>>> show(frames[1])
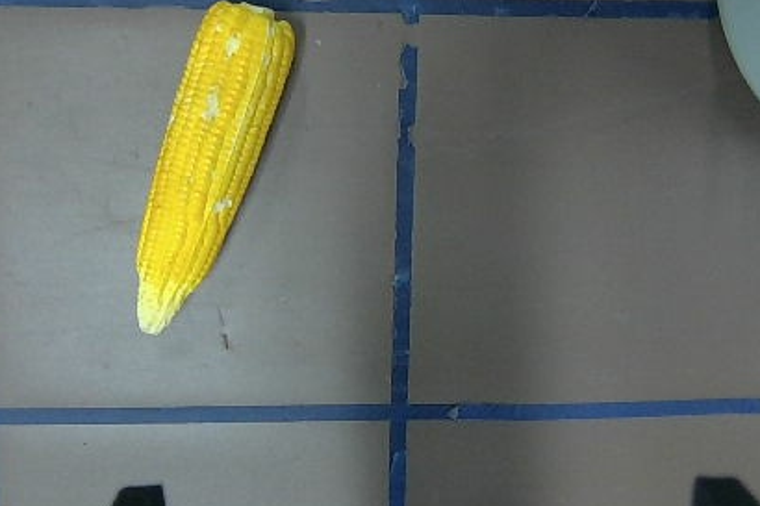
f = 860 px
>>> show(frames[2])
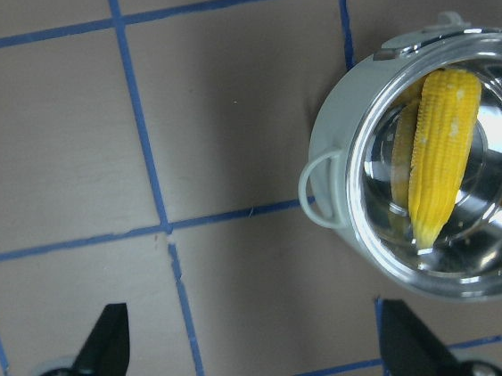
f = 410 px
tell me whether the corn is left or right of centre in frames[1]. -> left
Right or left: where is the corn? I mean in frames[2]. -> right
